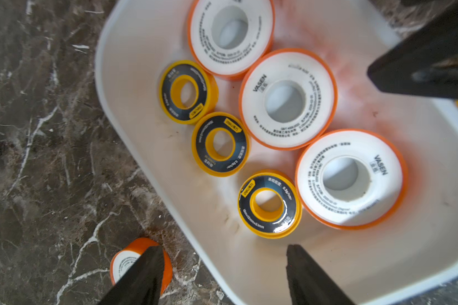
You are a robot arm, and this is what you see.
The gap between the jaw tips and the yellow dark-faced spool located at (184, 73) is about 142 mm.
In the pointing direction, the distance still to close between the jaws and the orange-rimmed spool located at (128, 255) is 79 mm.
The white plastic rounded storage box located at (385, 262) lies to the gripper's right.
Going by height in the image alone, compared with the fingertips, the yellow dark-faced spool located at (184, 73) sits higher.
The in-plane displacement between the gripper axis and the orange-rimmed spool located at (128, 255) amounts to 111 mm left and 114 mm down.
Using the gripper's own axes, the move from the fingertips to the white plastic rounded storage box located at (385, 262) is 100 mm right, 22 mm down and 10 mm forward.
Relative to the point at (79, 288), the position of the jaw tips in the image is higher.
